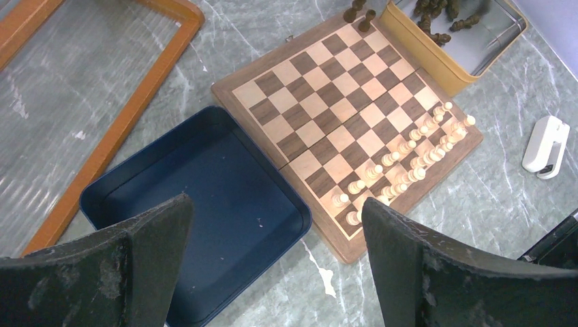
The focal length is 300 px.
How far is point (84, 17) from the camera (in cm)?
40.8
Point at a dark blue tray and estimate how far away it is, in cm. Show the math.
Pixel: (203, 161)
Opposite edges: (147, 146), (251, 282)
Span in pixels = sqrt((251 - 147)**2 + (282 - 146)**2) = 171 px
Real span ~ 19.6 cm
Distance = focal length * real span / span in pixels = 300 * 19.6 / 171 = 34.4 cm
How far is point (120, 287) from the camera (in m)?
0.086
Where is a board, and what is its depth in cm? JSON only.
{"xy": [328, 101], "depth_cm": 40.8}
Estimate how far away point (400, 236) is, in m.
0.099
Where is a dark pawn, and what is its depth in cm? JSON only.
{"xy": [370, 15], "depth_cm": 45.9}
